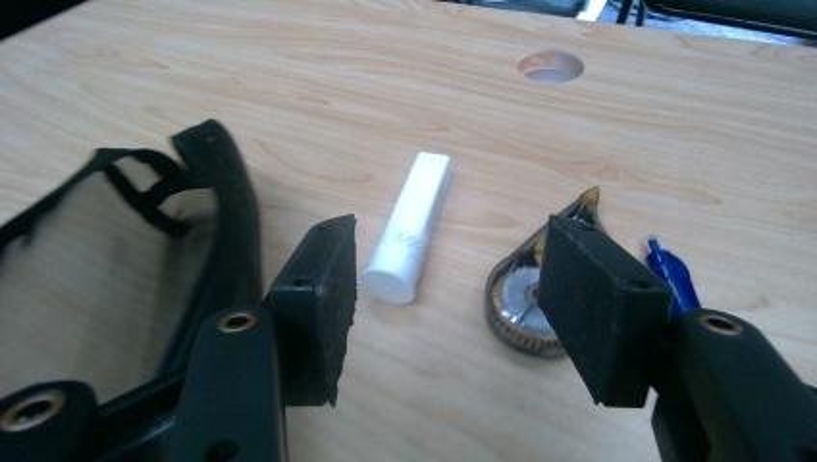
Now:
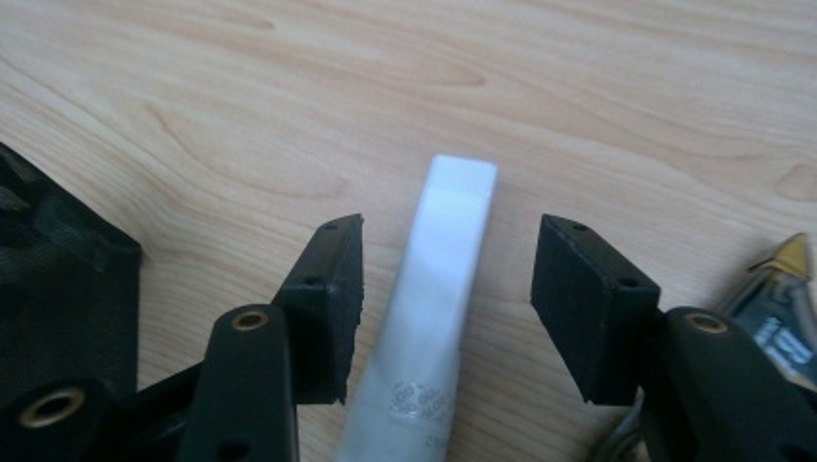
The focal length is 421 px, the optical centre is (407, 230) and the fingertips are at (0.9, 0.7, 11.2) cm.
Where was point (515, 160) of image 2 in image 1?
[463, 163]
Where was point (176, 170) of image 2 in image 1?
[273, 170]
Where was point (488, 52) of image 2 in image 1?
[451, 115]
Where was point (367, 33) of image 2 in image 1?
[383, 106]
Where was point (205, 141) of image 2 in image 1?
[291, 157]
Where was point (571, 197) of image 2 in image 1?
[491, 180]
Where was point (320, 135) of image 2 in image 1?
[357, 154]
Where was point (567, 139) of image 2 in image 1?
[491, 154]
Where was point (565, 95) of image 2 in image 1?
[491, 135]
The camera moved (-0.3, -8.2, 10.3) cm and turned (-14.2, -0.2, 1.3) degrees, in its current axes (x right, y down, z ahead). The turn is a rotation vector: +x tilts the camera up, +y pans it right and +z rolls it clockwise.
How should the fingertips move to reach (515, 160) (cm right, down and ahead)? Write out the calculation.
Same point in image 1: (463, 163)
Lens distortion: small
With the camera's turn undone = (463, 163) rotated by (14.2, 0.2, -1.3) degrees = (466, 48)
Shift in y = 48 - 160 = -112 px
Pixels from centre = 48 - 230 = -182 px
Depth = (focal length * move down - pixels from centre * move ahead) / shift = (421 * (-8.2) - (-182) * 10.3) / (-112) = (-3452.2 - (-1874.6)) / (-112) = -1577.6 / (-112) = 14.1 cm
Right of the camera = (x - centre x) * depth / focal length = (515 - 407) * 14.1 / 421 = 3.6 cm
Down from the camera = (y - centre y) * depth / focal length = (160 - 230) * 14.1 / 421 = -2.3 cm
Offset = (right, down, depth) - fingertips = (3.6, -2.3, 14.1) - (0.9, 0.7, 11.2) = (2.7, -3.0, 2.9) cm
Would closing now pinch that exact spot? no
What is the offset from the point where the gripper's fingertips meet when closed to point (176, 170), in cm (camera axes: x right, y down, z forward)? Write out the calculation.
Same point in image 1: (273, 170)
Lens distortion: small
With the camera's turn undone = (273, 170) rotated by (14.2, 0.2, -1.3) degrees = (263, 61)
Shift in y = 61 - 170 = -109 px
Pixels from centre = 61 - 230 = -169 px
Depth = (focal length * move down - pixels from centre * move ahead) / shift = (421 * (-8.2) - (-169) * 10.3) / (-109) = (-3452.2 - (-1740.7)) / (-109) = -1711.5 / (-109) = 15.7 cm
Right of the camera = (x - centre x) * depth / focal length = (176 - 407) * 15.7 / 421 = -8.6 cm
Down from the camera = (y - centre y) * depth / focal length = (170 - 230) * 15.7 / 421 = -2.2 cm
Offset = (right, down, depth) - fingertips = (-8.6, -2.2, 15.7) - (0.9, 0.7, 11.2) = (-9.5, -2.9, 4.5) cm
Would closing now pinch that exact spot? no
